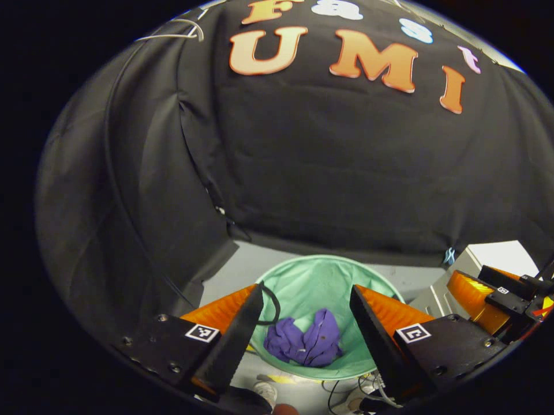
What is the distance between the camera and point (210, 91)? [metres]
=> 0.610
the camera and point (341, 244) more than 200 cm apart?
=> no
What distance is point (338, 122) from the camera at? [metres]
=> 0.597
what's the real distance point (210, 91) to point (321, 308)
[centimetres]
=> 109.1
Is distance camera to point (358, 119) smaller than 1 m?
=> yes
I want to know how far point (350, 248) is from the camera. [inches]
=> 36.4
